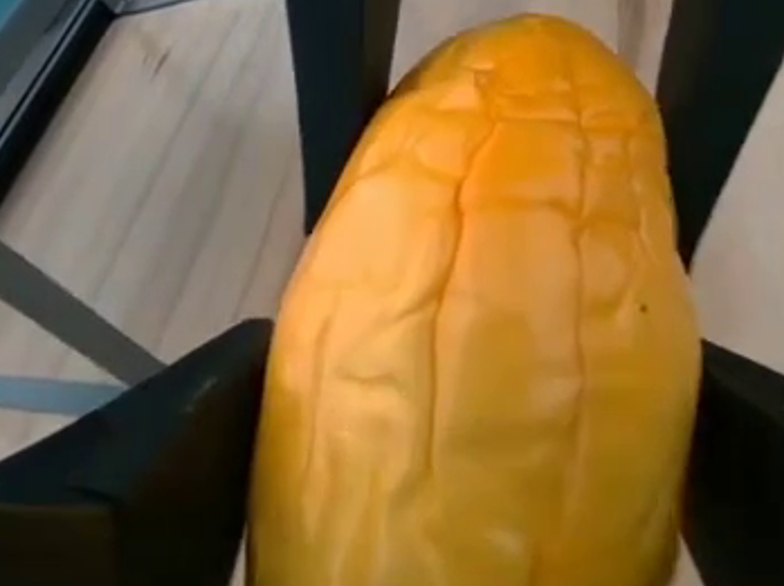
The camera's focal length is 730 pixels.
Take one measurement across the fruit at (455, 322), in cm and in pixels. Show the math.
Physical size ≈ 4.6 cm
Endpoints: (279, 322), (695, 322)
Size in the image = 695 − 279 = 416 px
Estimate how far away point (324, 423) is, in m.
0.076
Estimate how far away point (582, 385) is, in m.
0.071
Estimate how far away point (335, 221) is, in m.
0.086
